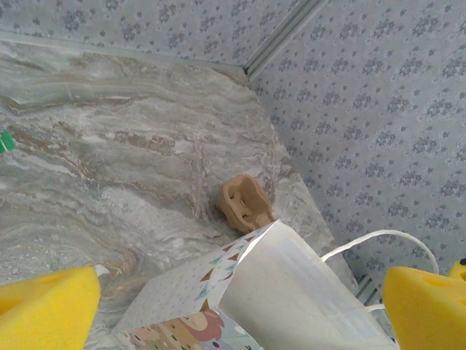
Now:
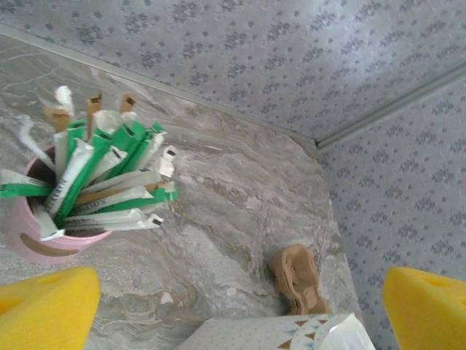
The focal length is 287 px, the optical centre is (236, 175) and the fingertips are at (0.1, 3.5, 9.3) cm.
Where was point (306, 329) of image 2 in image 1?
[231, 252]
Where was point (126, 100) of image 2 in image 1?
out of view
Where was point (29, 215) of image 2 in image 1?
out of view
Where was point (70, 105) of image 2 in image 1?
out of view
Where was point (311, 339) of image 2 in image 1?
[234, 261]
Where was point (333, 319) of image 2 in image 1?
[260, 232]
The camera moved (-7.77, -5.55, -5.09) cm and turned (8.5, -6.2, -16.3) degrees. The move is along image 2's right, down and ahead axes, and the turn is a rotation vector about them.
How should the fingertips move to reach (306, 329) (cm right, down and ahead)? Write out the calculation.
Same point in image 1: (231, 252)
Lens distortion: small
Corrected for the turn = (231, 252) rotated by (-8.5, 6.2, 16.3) degrees = (233, 299)
Disparity in x = 233 - 306 = -73 px
Pixels from centre = 233 - 236 = -3 px
Depth = (focal length * move right - pixels from centre * move ahead) / disparity = (287 * (-7.77) - (-3) * (-5.09)) / (-73) = (-2229.99 - 15.27) / (-73) = -2245.26 / (-73) = 30.8 cm
Right of the camera ≈ 7.6 cm
Down from the camera ≈ 16.7 cm
Offset = (right, down, depth) - fingertips = (7.6, 16.7, 30.8) - (0.1, 3.5, 9.3) = (7.5, 13.2, 21.5) cm
Between the fingers? no
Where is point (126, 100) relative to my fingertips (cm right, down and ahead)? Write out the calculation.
Same point in image 1: out of view, so can't triangulate
Depth ≈ 28.0 cm
Right of the camera = (x - centre x) * depth / focal length = (126 - 236) * 28.0 / 287 = -10.7 cm
Down from the camera = (y - centre y) * depth / focal length = (100 - 175) * 28.0 / 287 = -7.3 cm
Offset = (right, down, depth) - fingertips = (-10.7, -7.3, 28.0) - (0.1, 3.5, 9.3) = (-10.8, -10.8, 18.7) cm
Between the fingers? no
